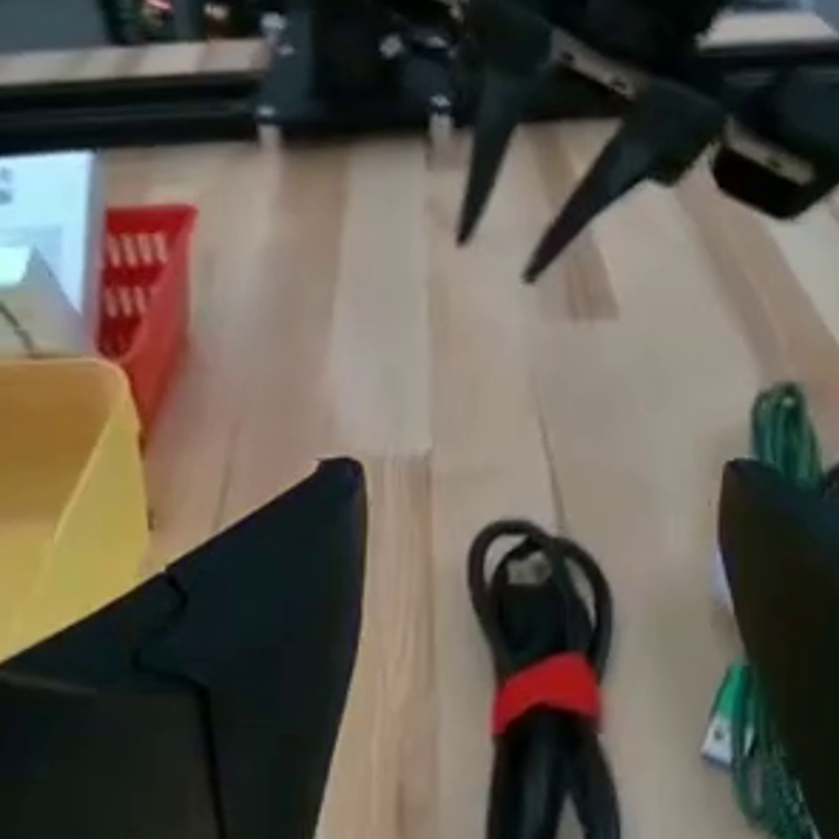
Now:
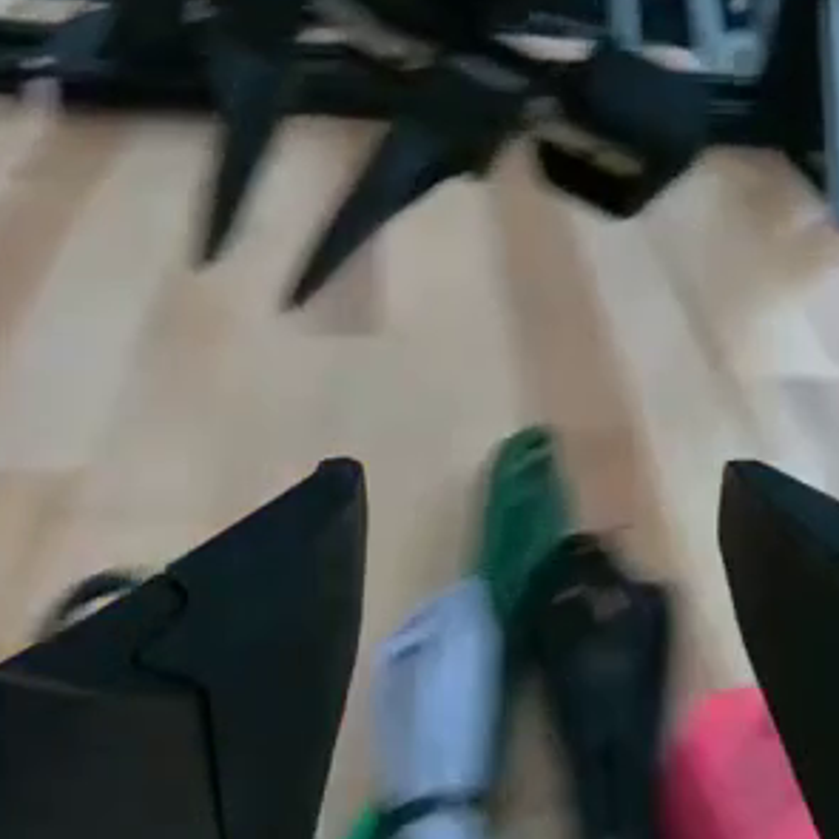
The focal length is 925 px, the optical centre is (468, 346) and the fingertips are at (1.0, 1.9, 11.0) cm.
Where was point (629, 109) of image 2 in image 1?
[813, 129]
